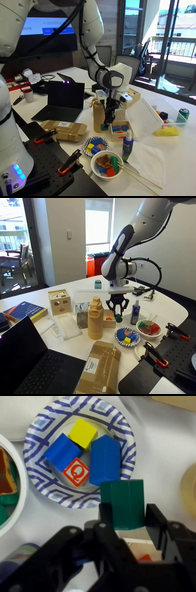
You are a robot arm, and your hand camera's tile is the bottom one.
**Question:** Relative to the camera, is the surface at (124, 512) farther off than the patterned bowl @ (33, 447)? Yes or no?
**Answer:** no

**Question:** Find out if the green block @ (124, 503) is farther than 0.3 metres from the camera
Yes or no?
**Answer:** no

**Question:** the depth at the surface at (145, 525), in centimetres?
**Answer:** around 16.8 centimetres

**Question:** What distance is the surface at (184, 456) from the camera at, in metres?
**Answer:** around 0.300 metres

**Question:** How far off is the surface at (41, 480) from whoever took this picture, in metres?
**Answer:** around 0.265 metres

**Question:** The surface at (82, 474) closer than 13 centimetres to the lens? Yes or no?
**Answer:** no

